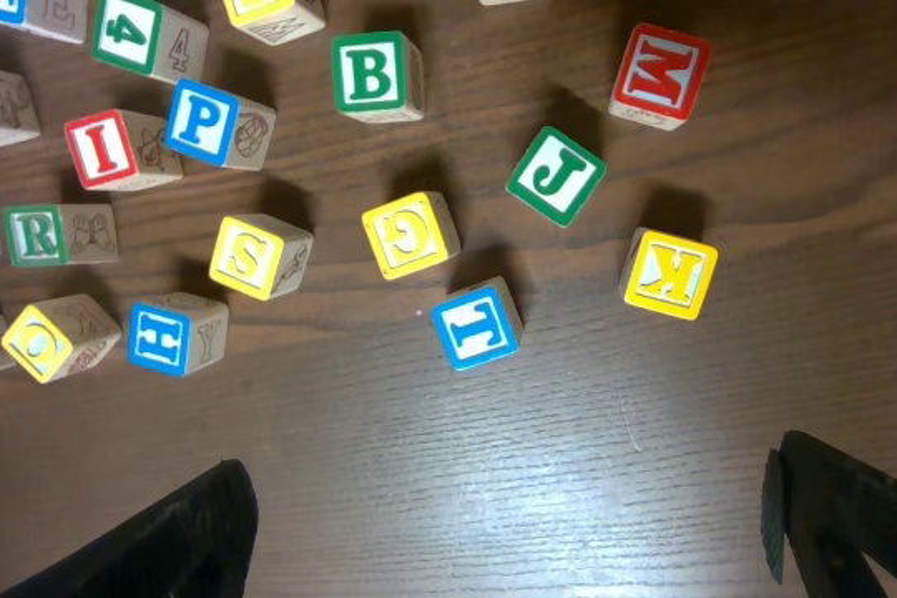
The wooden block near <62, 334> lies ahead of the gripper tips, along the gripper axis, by 152 mm.
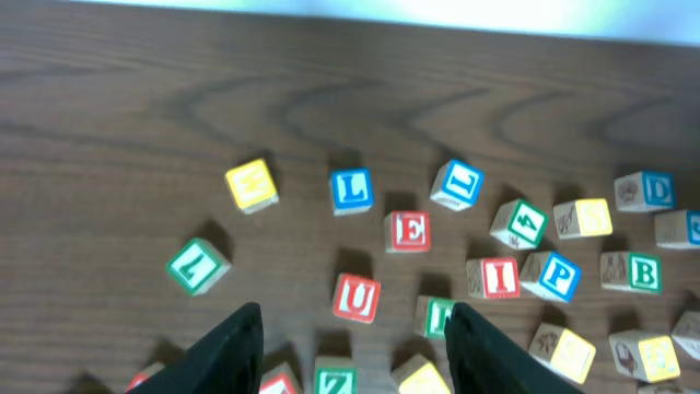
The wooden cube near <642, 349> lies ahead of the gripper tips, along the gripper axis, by 128 mm.
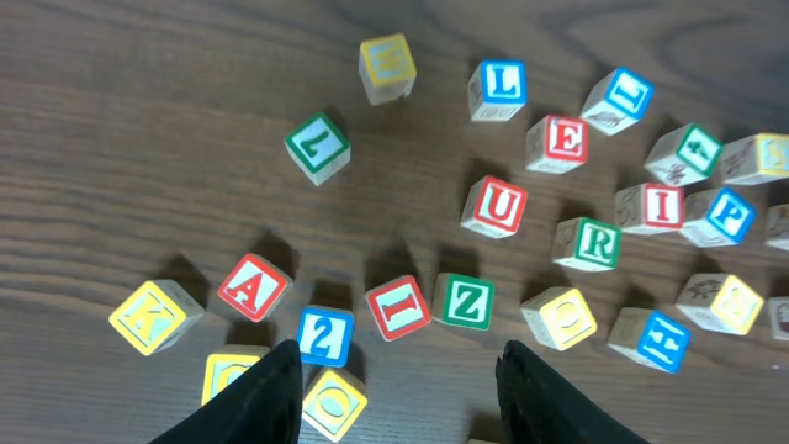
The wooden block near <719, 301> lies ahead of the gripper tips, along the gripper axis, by 143 mm.
